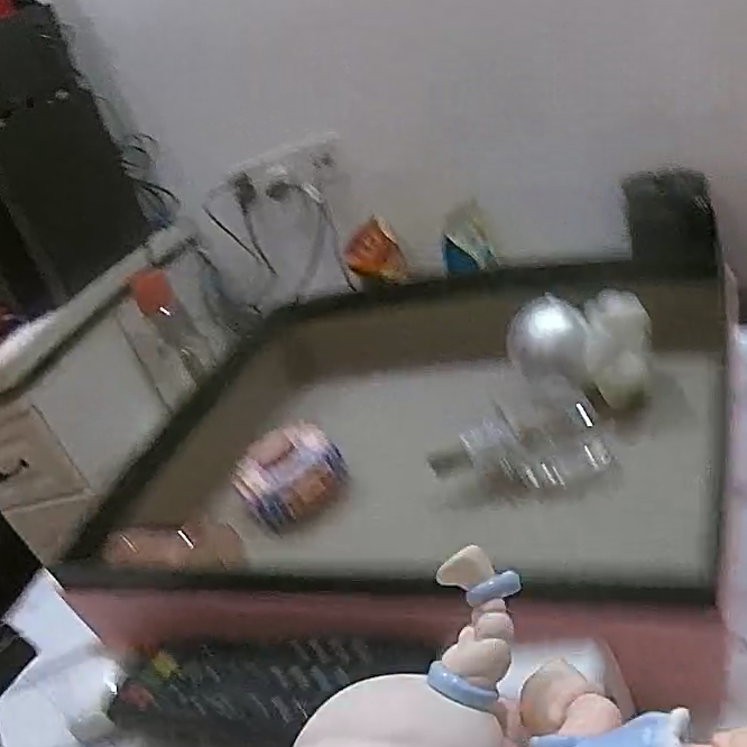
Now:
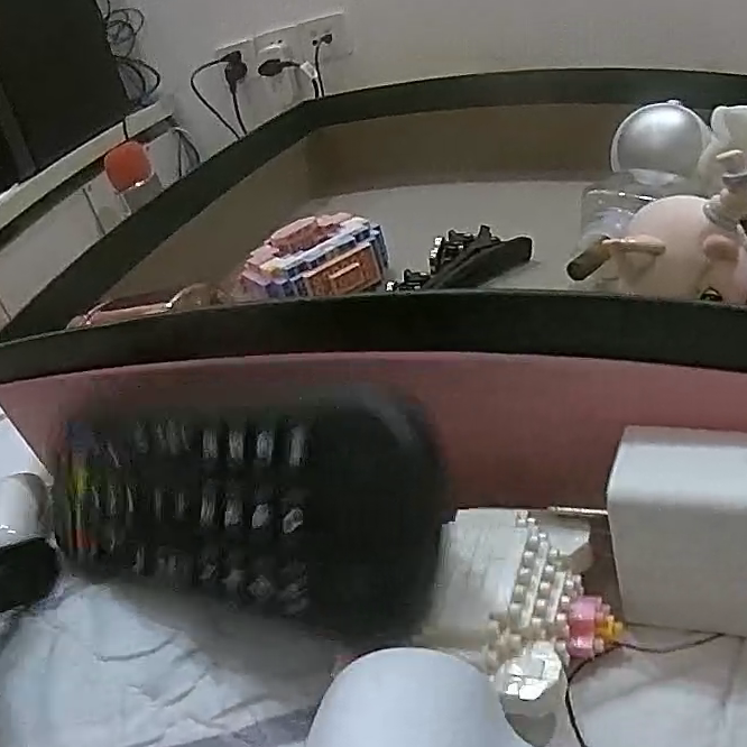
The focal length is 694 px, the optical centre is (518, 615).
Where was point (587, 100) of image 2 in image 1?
[506, 290]
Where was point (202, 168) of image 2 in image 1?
[206, 379]
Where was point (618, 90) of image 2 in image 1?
[530, 279]
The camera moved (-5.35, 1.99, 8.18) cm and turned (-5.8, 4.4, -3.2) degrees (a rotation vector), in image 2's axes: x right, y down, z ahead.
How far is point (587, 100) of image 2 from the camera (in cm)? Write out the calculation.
In image 1: (506, 290)
Lens distortion: too large to triangulate
Estimated depth: about 25.2 cm
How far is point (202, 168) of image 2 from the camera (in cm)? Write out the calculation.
In image 1: (206, 379)
Lens distortion: too large to triangulate
Estimated depth: about 23.4 cm
